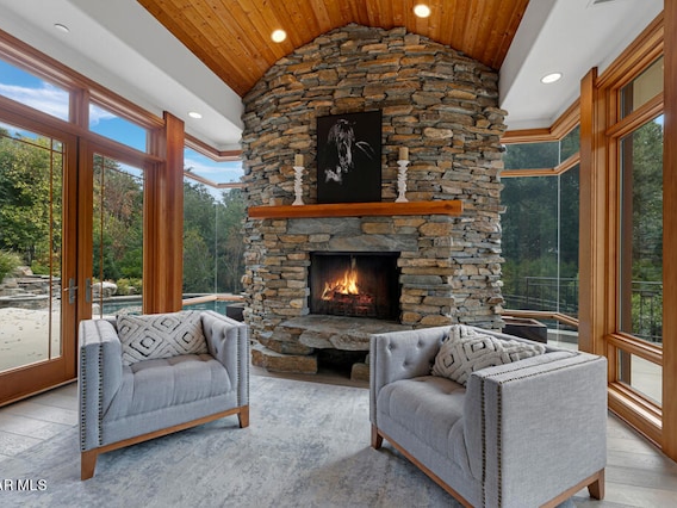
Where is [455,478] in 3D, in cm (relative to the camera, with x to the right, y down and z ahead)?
(52, 99, 151)

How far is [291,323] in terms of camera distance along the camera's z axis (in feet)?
11.7

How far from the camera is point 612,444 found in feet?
7.18

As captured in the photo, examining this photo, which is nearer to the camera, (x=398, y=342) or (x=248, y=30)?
(x=398, y=342)

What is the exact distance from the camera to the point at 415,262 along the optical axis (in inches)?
135

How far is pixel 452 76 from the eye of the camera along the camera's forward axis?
11.5 feet

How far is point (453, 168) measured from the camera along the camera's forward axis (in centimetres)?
355

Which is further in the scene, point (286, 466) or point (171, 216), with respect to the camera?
point (171, 216)

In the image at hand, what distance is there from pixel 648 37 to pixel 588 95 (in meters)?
0.69

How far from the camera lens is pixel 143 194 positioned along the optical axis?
3.97 m

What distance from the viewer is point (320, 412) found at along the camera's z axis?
2.58 m

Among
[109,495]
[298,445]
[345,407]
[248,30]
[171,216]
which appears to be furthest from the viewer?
[171,216]

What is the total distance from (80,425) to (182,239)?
2.88 metres

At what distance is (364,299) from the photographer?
3810mm

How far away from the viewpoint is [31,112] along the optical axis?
9.05 feet

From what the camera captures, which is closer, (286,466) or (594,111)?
(286,466)

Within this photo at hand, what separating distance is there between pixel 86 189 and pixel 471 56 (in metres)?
4.04

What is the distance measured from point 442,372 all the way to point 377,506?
30.8 inches

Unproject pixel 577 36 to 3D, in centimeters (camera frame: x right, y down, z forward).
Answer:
(179, -163, 256)

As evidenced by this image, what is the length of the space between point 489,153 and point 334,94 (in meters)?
1.78

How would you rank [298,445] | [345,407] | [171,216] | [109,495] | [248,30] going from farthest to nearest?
[171,216] > [248,30] > [345,407] > [298,445] > [109,495]

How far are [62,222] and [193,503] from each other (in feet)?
8.93

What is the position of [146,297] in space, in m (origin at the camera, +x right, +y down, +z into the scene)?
(-2.23, 0.50, 3.96)
